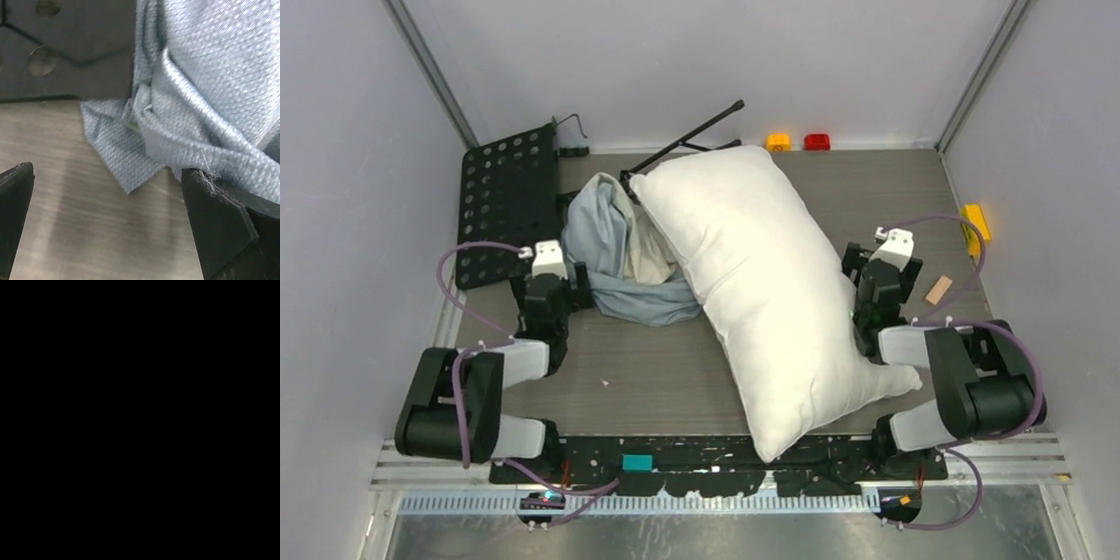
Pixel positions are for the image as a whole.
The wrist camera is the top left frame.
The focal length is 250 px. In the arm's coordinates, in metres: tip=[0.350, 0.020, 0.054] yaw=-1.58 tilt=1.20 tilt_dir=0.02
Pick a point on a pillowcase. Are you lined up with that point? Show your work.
Pillowcase: at (237, 87)
Where the gripper would land if lowered vertically: (111, 182)
Error right in the image ≈ 0.062 m
Error up in the image ≈ 0.027 m
Image right, in the arm's axes = (cos(yaw), sin(yaw)) = (cos(-1.58), sin(-1.58)) = (-0.009, -1.000)
Image up, in the arm's axes = (-sin(yaw), cos(yaw)) = (1.000, -0.009)
Move = error right · image right + error up · image up = 0.062 · (-0.009, -1.000) + 0.027 · (1.000, -0.009) = (0.026, -0.062) m
New position = tip + move = (0.350, 0.020) + (0.026, -0.062) = (0.376, -0.042) m
Length of the move = √(0.026² + (-0.062)²) = 0.067 m
Lined up (within 0.02 m)? 0.067 ≥ 0.02, so no
